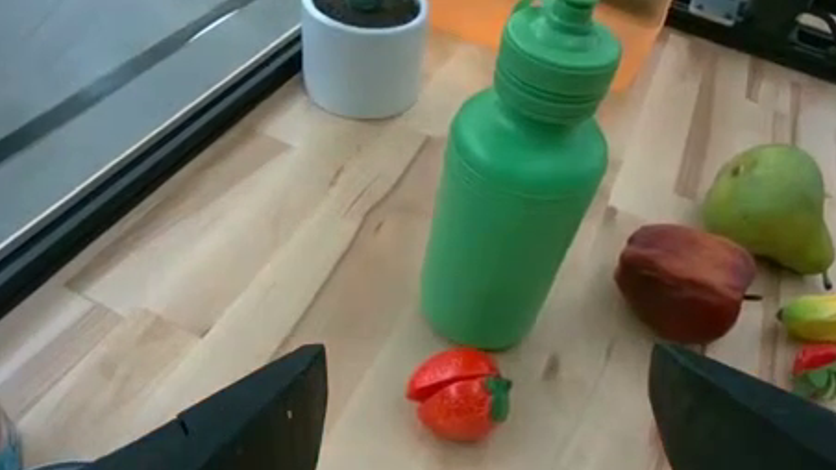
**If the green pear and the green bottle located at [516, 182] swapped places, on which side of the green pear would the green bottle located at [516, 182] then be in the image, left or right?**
right

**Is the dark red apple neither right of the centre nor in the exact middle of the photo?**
no

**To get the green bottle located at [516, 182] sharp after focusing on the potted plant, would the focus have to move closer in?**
yes

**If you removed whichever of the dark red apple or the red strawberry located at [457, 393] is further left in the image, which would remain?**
the dark red apple

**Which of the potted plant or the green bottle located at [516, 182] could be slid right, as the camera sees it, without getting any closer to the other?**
the green bottle

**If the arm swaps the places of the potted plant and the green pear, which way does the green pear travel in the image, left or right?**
left

